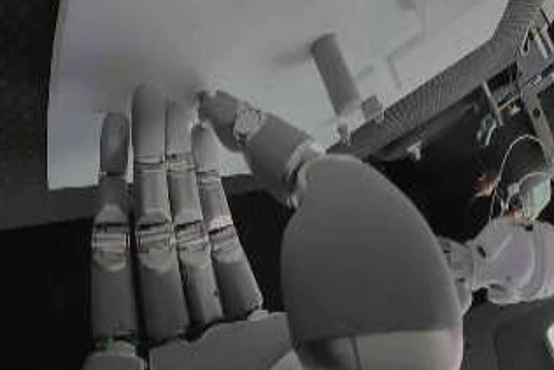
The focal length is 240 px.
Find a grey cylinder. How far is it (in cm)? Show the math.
Location: (337, 79)
Edges: (322, 38), (351, 111)
Size in the image = sqrt((351 - 322)**2 + (111 - 38)**2) = 79 px
True size ~ 3.9 cm
Depth = focal length * true size / size in the image = 240 * 3.9 / 79 = 11.8 cm
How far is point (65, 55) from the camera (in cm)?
7.0
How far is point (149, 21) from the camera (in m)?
0.081
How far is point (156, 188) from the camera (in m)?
0.092
